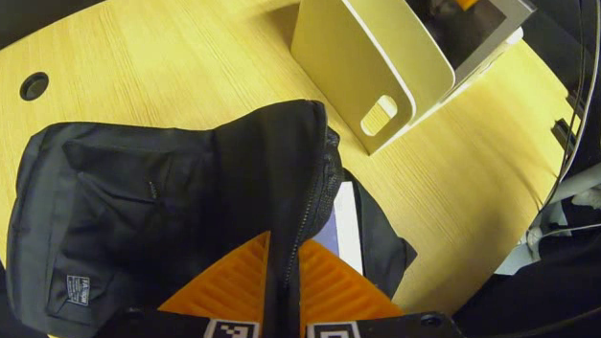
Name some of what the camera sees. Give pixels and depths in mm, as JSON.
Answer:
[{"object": "black schoolbag", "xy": [129, 217], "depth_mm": 318}, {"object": "wooden worktop", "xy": [167, 46], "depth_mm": 431}, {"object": "bookshelf", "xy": [359, 56], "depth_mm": 321}]

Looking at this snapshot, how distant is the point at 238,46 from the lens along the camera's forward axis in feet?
1.485

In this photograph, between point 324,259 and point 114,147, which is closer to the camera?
point 324,259

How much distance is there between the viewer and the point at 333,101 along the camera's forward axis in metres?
0.436

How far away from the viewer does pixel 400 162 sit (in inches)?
17.44

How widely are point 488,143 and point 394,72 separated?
12.68 inches

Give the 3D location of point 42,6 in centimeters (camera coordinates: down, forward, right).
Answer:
(-30.0, 31.8, -45.7)

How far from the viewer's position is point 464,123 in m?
0.487

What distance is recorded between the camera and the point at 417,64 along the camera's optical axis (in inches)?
14.07

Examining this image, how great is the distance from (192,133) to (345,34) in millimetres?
231

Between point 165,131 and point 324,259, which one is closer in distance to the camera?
point 324,259

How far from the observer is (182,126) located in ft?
1.319

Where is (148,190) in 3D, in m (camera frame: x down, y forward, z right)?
(0.034, 0.328, -0.176)

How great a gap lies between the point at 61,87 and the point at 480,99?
76.5 cm

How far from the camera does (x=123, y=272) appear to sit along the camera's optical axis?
0.291 metres

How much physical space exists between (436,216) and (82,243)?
0.476 m

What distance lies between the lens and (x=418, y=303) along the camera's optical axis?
1.266 feet

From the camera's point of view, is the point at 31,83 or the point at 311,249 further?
the point at 31,83
